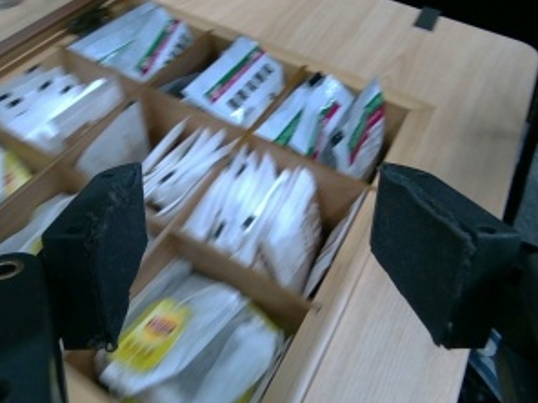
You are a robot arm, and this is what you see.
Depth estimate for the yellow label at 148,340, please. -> I'd say 15.4 cm.
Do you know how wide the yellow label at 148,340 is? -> The yellow label at 148,340: about 3.1 cm.
